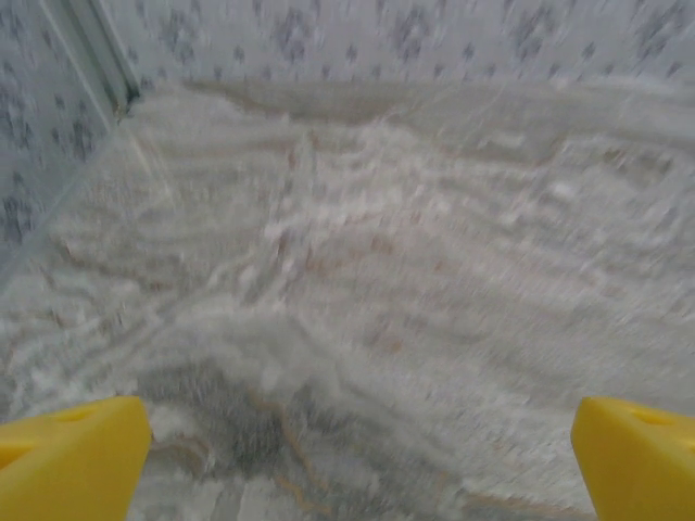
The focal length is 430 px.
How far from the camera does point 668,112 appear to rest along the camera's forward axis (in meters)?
0.37

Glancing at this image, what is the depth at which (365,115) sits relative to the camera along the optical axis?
380mm

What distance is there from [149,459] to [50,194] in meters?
0.31

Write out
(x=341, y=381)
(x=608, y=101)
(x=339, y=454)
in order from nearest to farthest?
(x=339, y=454)
(x=341, y=381)
(x=608, y=101)

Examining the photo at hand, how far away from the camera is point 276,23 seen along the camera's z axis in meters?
0.41

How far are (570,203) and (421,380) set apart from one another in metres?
0.17

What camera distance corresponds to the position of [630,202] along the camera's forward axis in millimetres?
294

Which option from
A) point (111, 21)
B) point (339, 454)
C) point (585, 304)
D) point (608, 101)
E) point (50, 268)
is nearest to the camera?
point (339, 454)

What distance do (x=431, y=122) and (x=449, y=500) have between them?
293mm

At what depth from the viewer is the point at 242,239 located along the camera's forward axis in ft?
0.94

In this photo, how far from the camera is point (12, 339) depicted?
0.24 m

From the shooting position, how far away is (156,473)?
7.58 inches

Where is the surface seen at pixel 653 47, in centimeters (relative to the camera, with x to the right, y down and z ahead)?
(28.9, -20.6, 40.5)

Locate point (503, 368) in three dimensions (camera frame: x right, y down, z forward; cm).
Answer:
(7.8, 5.5, 21.9)

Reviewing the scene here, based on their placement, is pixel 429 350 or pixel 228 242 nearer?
pixel 429 350

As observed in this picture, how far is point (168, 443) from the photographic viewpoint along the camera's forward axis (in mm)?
201

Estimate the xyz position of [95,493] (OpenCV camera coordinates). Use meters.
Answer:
(-0.047, 0.042, 0.076)

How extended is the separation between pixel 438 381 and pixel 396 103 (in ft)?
0.89

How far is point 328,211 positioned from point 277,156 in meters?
0.08

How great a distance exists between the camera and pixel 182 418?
209 mm

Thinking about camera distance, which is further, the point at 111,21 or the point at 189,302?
the point at 111,21

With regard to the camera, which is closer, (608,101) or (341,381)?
(341,381)

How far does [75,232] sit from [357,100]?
259 mm
